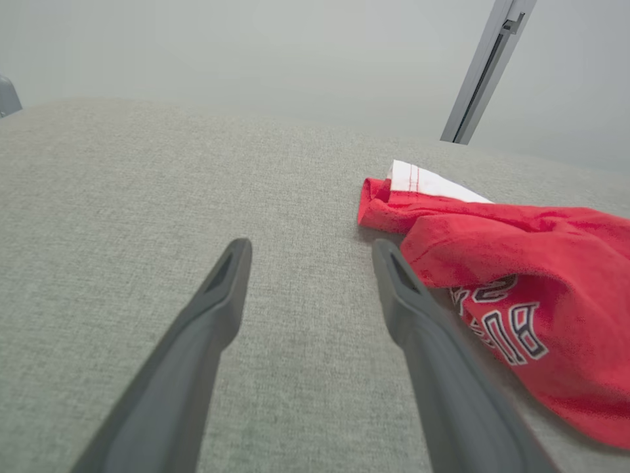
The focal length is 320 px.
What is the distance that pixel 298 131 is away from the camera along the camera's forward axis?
13.46 inches

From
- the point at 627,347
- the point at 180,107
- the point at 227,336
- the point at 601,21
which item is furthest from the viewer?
the point at 601,21

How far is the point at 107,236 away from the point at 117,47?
0.616 meters

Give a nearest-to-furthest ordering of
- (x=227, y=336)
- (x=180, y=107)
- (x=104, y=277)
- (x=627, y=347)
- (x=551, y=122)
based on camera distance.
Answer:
(x=227, y=336) < (x=627, y=347) < (x=104, y=277) < (x=180, y=107) < (x=551, y=122)

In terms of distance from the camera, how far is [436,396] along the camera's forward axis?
0.063m

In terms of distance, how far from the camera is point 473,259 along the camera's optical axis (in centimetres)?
14.3

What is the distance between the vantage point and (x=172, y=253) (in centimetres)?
18.8

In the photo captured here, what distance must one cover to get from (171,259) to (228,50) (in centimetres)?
55.9

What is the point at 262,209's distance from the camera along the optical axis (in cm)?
22.6

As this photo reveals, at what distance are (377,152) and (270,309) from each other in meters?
0.217

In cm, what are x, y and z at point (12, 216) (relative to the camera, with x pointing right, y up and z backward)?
(-18.9, 1.2, -19.7)

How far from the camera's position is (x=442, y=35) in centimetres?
55.7

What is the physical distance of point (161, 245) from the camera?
7.58 inches

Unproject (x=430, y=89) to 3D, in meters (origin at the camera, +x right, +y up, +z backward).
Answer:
(0.227, 0.291, -0.619)

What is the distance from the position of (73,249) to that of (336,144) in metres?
0.238

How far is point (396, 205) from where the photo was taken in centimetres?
20.0

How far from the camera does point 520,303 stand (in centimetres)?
13.2

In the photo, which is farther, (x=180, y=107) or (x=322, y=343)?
(x=180, y=107)

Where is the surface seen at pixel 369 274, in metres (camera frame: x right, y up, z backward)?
(0.032, -0.023, -0.193)

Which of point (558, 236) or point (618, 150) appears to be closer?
point (558, 236)

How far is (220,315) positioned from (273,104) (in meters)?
0.657

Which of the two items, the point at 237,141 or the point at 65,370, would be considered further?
the point at 237,141
